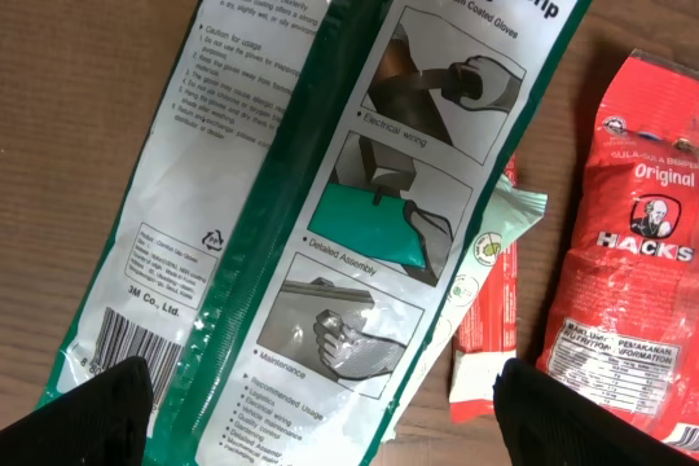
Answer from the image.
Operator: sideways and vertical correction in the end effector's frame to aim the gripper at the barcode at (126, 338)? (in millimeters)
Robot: In the gripper's own frame, pointing the fingers straight at the barcode at (126, 338) calls for a shift of 76 millimeters to the left and 38 millimeters down.
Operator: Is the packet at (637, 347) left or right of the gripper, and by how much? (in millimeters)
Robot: Laterally, the packet at (637, 347) lies away from the gripper tips by 128 millimeters to the right.
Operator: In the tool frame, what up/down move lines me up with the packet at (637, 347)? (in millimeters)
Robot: The gripper's vertical error to the packet at (637, 347), expressed in its own frame, is 42 millimeters down.
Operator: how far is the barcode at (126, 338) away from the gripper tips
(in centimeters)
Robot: The barcode at (126, 338) is located 10.4 centimeters from the end effector's fingertips.
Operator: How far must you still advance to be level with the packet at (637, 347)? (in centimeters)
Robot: To be level with the packet at (637, 347), the gripper must still advance 5.9 centimeters.
